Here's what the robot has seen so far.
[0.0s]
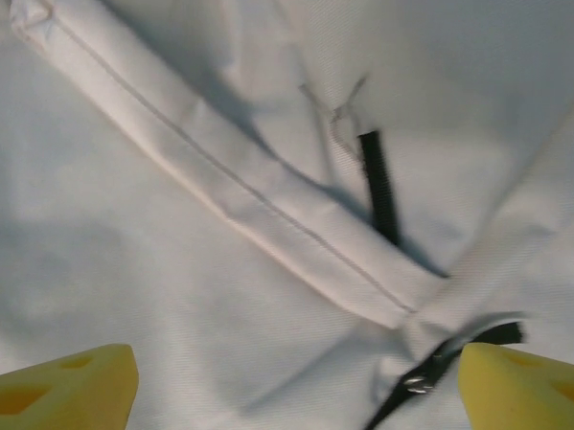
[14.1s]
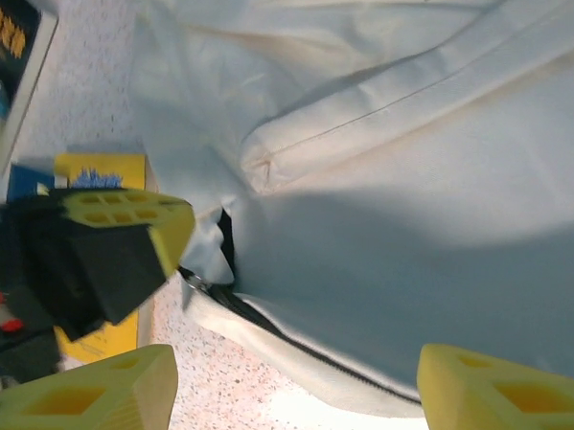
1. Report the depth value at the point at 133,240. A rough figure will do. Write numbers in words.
seven inches
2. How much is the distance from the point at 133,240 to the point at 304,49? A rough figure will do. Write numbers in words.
six inches
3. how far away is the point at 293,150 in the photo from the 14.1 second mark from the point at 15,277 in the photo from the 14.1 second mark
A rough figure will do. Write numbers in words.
six inches
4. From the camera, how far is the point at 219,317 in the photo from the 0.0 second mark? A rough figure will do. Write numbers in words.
seven inches
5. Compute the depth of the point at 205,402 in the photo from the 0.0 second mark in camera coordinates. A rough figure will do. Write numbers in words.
seven inches
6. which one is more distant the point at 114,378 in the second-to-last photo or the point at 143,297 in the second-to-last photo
the point at 143,297 in the second-to-last photo
